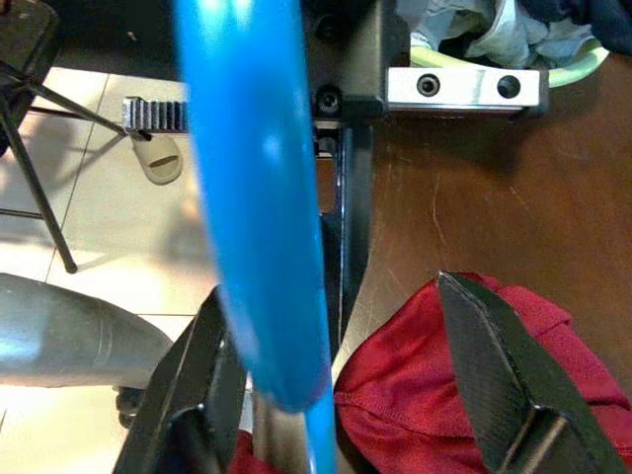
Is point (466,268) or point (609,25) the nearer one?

point (609,25)

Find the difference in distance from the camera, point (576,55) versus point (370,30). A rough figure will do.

22 centimeters

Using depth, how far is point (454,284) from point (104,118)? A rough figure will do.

107 centimeters

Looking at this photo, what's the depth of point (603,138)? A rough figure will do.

40 centimeters

